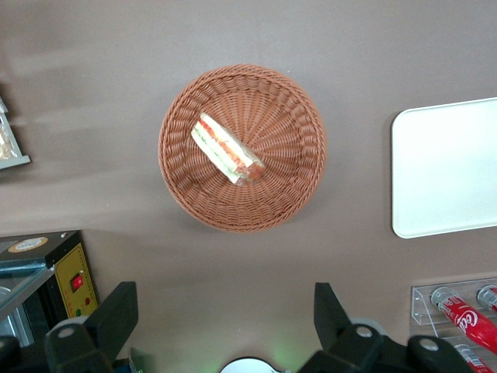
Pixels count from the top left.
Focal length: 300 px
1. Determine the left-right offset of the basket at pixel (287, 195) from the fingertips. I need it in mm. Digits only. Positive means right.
+85
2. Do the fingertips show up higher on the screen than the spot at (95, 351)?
yes
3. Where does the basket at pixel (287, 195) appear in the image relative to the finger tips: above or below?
above
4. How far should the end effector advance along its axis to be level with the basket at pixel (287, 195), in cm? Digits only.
41.3
